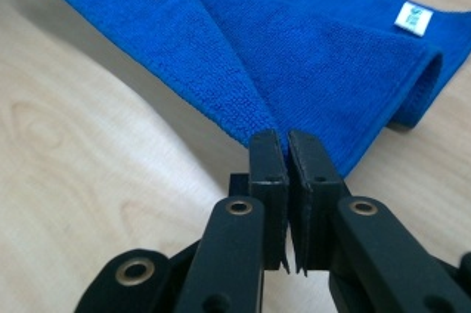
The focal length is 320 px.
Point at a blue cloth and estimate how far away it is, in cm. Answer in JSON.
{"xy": [266, 36], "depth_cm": 21.4}
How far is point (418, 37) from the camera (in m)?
0.22
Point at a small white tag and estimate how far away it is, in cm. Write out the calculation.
Location: (414, 16)
Edges: (400, 12), (427, 24)
Size in the image = √((427 - 400)² + (24 - 12)²) = 30 px
True size ≈ 2.0 cm
Distance from the camera = focal length × true size / size in the image = 320 × 2.0 / 30 = 21.3 cm
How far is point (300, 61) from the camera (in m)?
0.20
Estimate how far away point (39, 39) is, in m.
0.22
